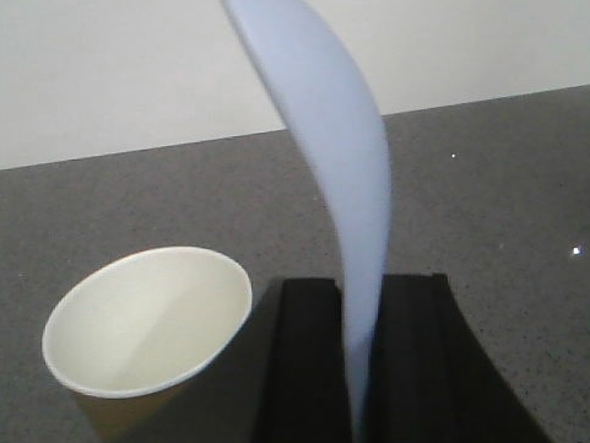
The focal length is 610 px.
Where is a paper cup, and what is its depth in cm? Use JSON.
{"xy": [145, 320], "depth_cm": 31.4}
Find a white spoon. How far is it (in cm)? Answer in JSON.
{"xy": [329, 131], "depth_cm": 9.1}
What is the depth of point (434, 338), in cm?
9.5
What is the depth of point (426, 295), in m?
0.11
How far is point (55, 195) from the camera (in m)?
0.60
